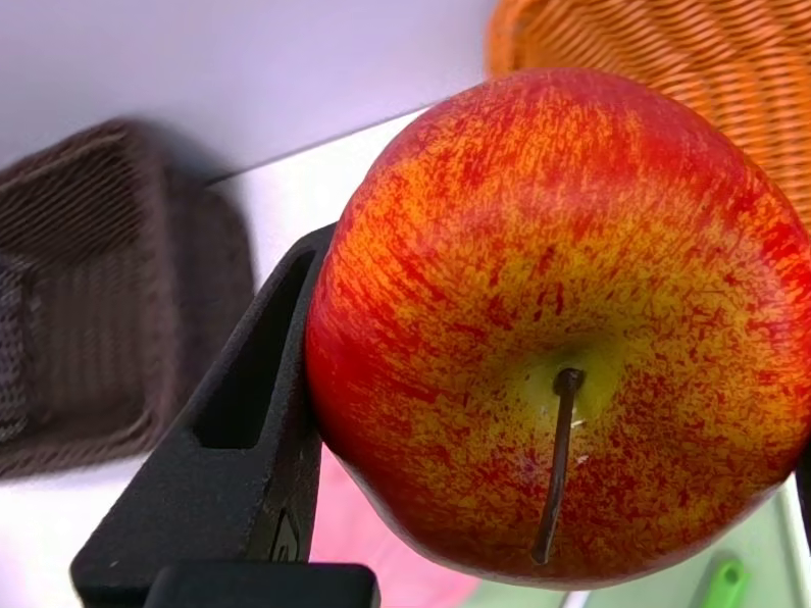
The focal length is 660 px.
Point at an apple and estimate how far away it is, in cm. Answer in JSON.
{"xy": [570, 320], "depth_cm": 7.7}
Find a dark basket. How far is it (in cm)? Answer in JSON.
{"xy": [67, 274], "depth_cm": 55.3}
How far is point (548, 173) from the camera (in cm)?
7.4
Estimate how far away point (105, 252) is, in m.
0.535
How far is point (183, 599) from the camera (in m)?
0.057
